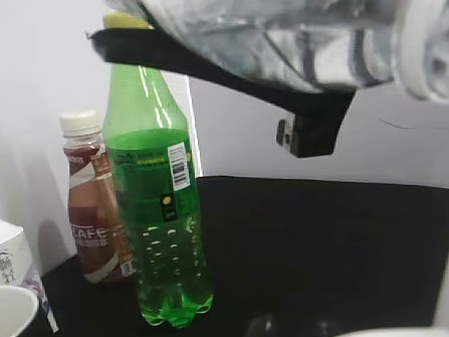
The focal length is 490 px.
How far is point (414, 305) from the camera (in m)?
0.411
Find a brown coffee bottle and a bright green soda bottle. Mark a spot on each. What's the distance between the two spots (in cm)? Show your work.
Brown coffee bottle: pixel (89, 198), depth: about 44.6 cm
Bright green soda bottle: pixel (157, 208), depth: about 36.4 cm
Gap in the image plane: about 8.1 cm
Depth gap = 44.6 - 36.4 = 8.2 cm
Distance = sqrt(gap in the image plane^2 + depth gap^2) = sqrt(8.1^2 + 8.2^2) = 11.5 cm
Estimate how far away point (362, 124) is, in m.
0.677
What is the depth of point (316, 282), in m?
0.455
